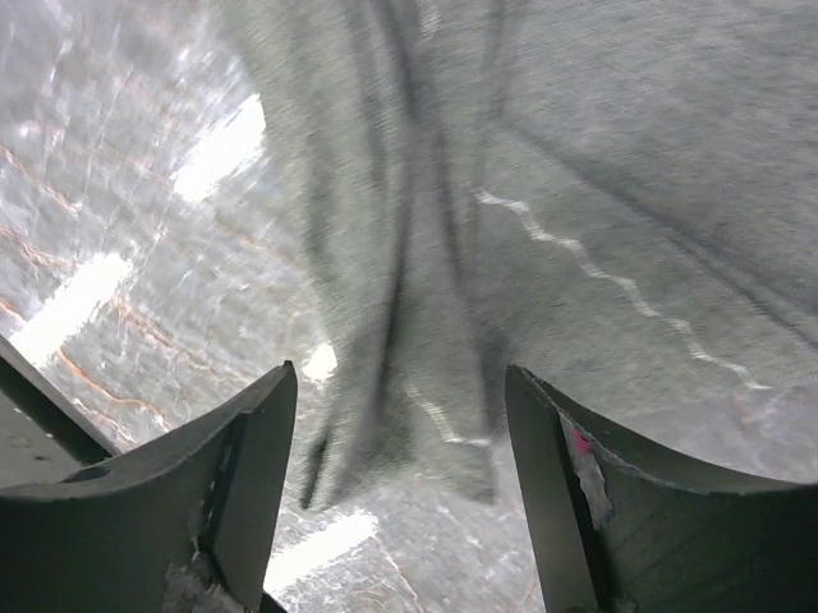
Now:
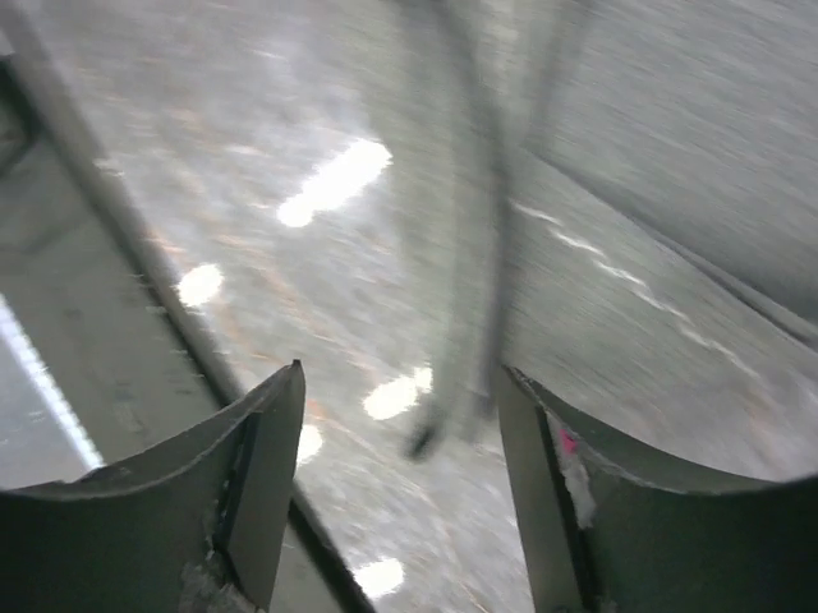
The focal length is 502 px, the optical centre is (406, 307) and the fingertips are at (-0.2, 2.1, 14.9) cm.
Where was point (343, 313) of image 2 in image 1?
[220, 333]
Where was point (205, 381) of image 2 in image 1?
[59, 440]
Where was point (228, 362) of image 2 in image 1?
[82, 412]
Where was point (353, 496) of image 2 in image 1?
[281, 542]
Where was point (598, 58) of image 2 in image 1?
out of view
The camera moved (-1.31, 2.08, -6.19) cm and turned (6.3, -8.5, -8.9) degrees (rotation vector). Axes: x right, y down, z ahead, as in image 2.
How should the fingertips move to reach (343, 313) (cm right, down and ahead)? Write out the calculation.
Same point in image 1: (220, 333)
Lens distortion: small
Corrected for the turn = (220, 333) rotated by (-6.3, 8.5, 8.9) degrees = (294, 364)
Disparity in y = 364 − 313 = 51 px
Pixels from centre = 364 − 307 = 57 px
Depth = (focal length × move down − pixels from centre × move ahead) / disparity = (502 × 2.08 − 57 × (-6.19)) / 51 = (1044.16 − (-352.83)) / 51 = 1396.99 / 51 = 27.4 cm
Right of the camera = (x − centre x) × depth / focal length = (343 − 406) × 27.4 / 502 = -3.4 cm
Down from the camera = (y − centre y) × depth / focal length = (313 − 307) × 27.4 / 502 = 0.3 cm
From the fingertips = (right, down, depth) − fingertips = (-3.4, 0.3, 27.4) − (-0.2, 2.1, 14.9) = (-3.2, -1.8, 12.5) cm
Would the fingertips close on that exact spot? no
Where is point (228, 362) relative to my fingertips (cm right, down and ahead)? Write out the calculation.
Same point in image 1: (82, 412)
Lens distortion: small
Corrected for the turn = (82, 412) rotated by (-6.3, 8.5, 8.9) degrees = (158, 416)
Disparity in x = 158 − 228 = -70 px
Pixels from centre = 158 − 406 = -248 px
Depth = (focal length × move right − pixels from centre × move ahead) / disparity = (502 × (-1.31) − (-248) × (-6.19)) / (-70) = (-657.62 − 1535.12) / (-70) = -2192.74 / (-70) = 31.3 cm
Right of the camera = (x − centre x) × depth / focal length = (228 − 406) × 31.3 / 502 = -11.1 cm
Down from the camera = (y − centre y) × depth / focal length = (362 − 307) × 31.3 / 502 = 3.4 cm
From the fingertips = (right, down, depth) − fingertips = (-11.1, 3.4, 31.3) − (-0.2, 2.1, 14.9) = (-10.9, 1.3, 16.4) cm
Would the fingertips close on that exact spot? no
